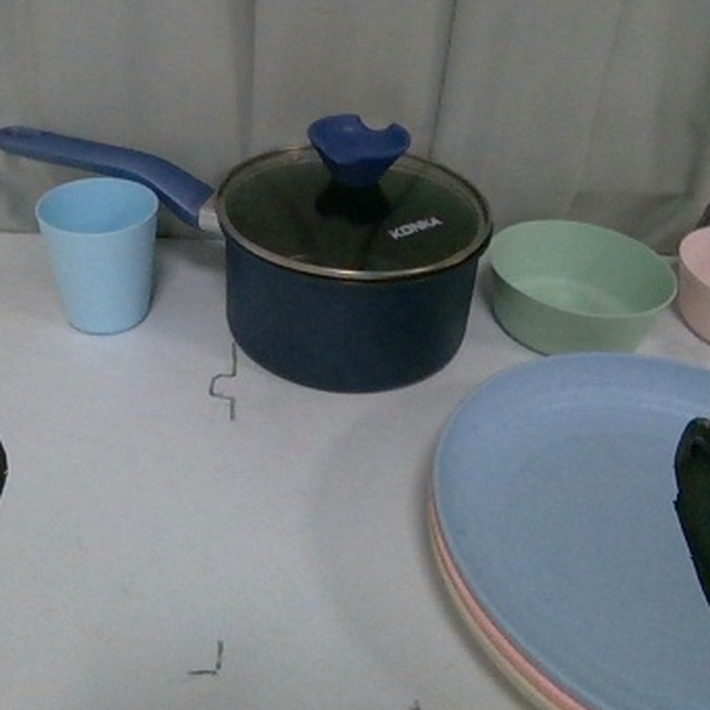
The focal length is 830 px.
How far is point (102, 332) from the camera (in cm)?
54.6
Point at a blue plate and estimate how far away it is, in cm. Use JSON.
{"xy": [551, 481], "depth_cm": 42.4}
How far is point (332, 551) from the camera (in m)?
0.40
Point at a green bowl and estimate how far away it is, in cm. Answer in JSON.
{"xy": [580, 288], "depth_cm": 58.9}
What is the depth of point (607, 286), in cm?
58.1
